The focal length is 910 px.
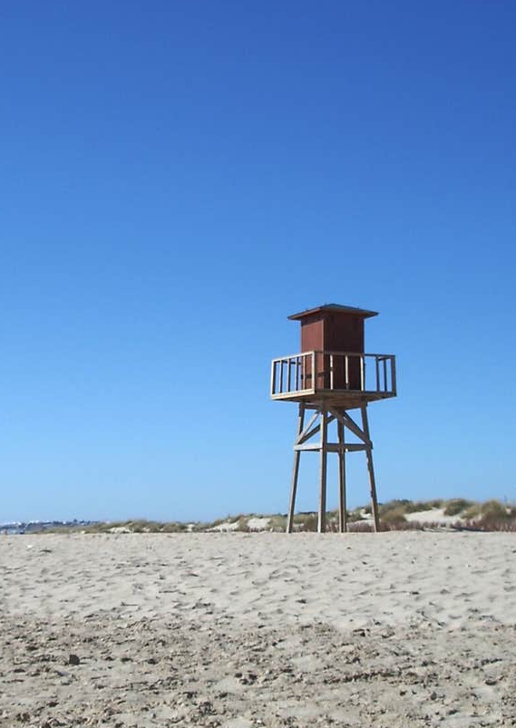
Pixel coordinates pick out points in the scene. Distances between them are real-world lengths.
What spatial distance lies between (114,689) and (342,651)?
1.89 meters

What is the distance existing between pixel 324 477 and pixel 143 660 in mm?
12666

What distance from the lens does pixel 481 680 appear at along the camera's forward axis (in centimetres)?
621

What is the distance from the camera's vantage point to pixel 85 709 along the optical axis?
5.61 metres

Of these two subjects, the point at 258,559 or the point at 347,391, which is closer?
the point at 258,559

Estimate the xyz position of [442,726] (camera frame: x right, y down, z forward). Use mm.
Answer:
(1086, 2132, 5309)

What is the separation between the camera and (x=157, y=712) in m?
5.55

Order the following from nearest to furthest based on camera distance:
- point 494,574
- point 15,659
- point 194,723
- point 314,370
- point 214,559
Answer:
point 194,723, point 15,659, point 494,574, point 214,559, point 314,370

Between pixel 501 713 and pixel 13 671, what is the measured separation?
3437 mm

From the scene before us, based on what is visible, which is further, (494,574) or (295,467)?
(295,467)

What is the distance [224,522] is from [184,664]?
2307 centimetres

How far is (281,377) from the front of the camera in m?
20.1

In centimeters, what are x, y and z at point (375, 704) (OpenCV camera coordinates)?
(74, 214, 567)

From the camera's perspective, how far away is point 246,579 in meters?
10.7

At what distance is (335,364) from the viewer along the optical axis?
771 inches

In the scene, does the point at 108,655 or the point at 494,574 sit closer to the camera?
the point at 108,655

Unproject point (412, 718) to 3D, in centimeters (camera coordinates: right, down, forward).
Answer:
(93, 213, 543)

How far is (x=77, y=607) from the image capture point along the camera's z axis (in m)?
9.33

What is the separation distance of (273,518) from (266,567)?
16548mm

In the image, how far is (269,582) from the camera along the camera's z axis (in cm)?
1045

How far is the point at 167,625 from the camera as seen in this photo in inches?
326

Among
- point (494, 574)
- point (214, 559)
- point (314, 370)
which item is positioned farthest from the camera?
point (314, 370)

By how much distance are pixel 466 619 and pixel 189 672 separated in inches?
115
